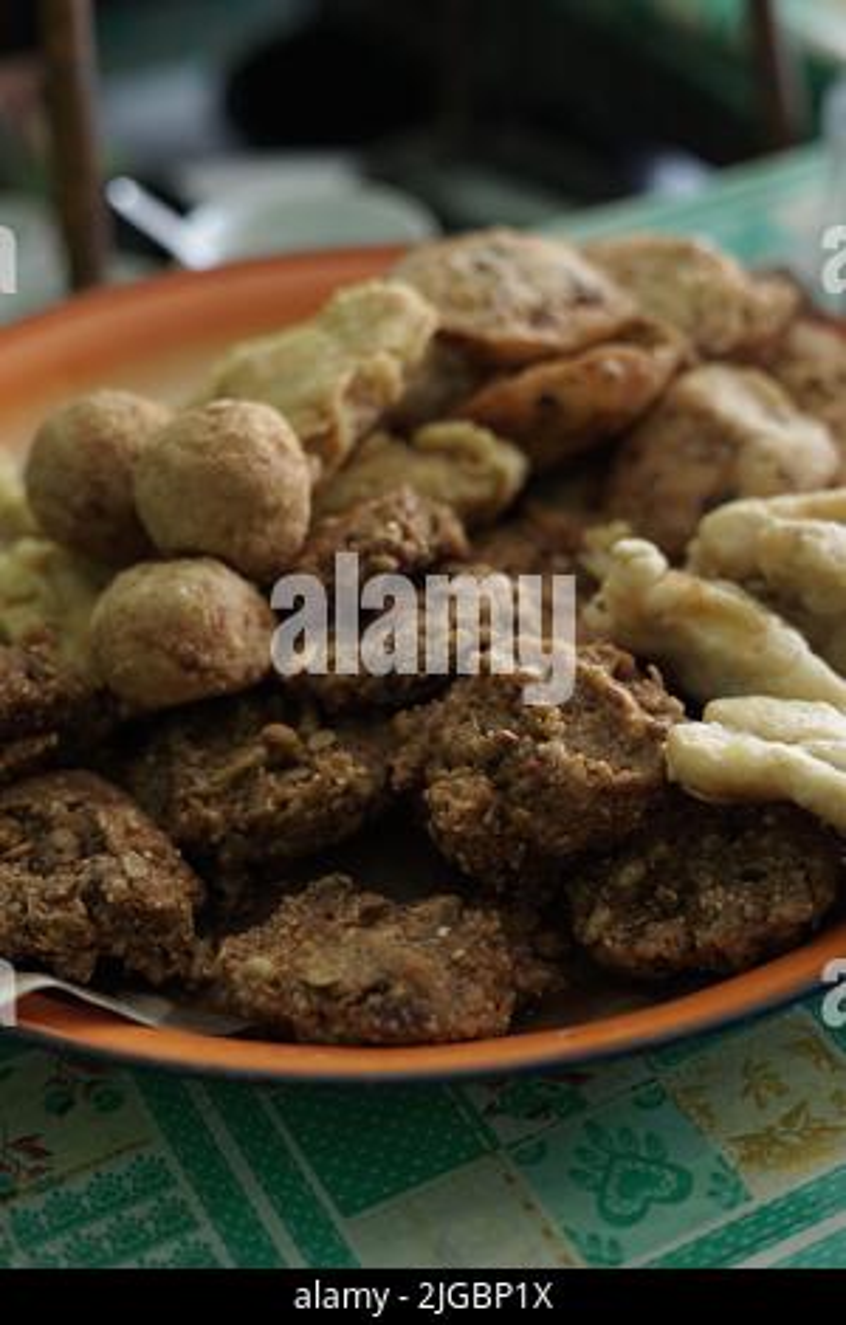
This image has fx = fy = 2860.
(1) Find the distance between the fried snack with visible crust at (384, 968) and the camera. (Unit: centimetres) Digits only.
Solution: 59.9
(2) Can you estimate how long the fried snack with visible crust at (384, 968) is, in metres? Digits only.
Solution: 0.075
